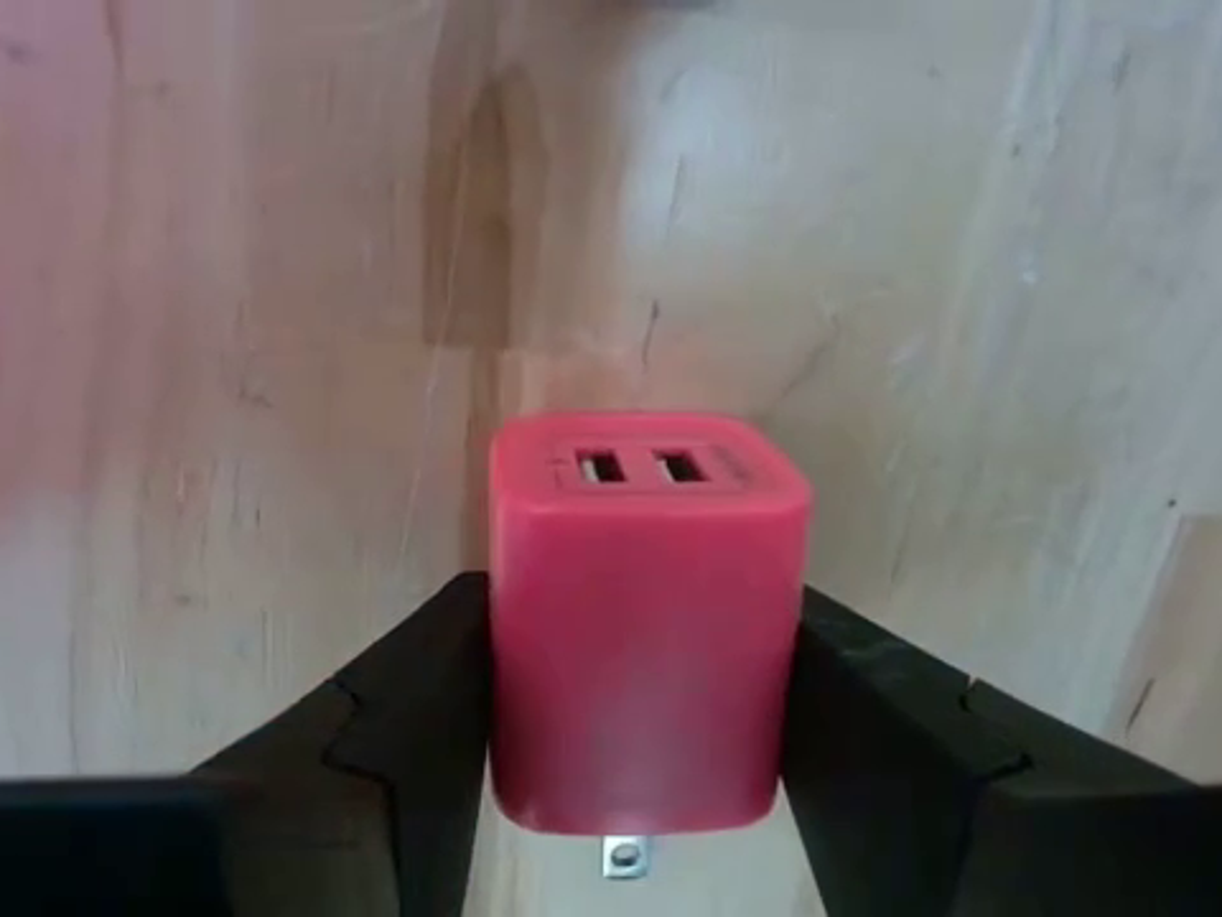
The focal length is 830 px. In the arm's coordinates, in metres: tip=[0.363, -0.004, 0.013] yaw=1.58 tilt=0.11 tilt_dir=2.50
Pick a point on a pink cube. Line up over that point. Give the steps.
Pink cube: at (650, 635)
Spot straight below the gripper: (627, 610)
Error right in the picture ≈ -0.002 m
Error up in the picture ≈ 0.008 m, after correcting for the viewing angle (in raw pixels, the point is below the landing spot)
Picture right, in the arm's axes = (cos(yaw), sin(yaw)) = (cos(1.58), sin(1.58)) = (-0.009, 1.000)
Picture up, in the arm's axes = (-sin(yaw), cos(yaw)) = (-1.000, -0.009)
Move = error right * picture right + error up * picture up = -0.002 * (-0.009, 1.000) + 0.008 * (-1.000, -0.009) = (-0.008, -0.002) m
Goal = tip + move = (0.363, -0.004) + (-0.008, -0.002) = (0.355, -0.006) m
Length of the move = sqrt((-0.008)^2 + (-0.002)^2) = 0.008 m
Lined up to begin with (within 0.02 m)? 0.008 < 0.02, so yes
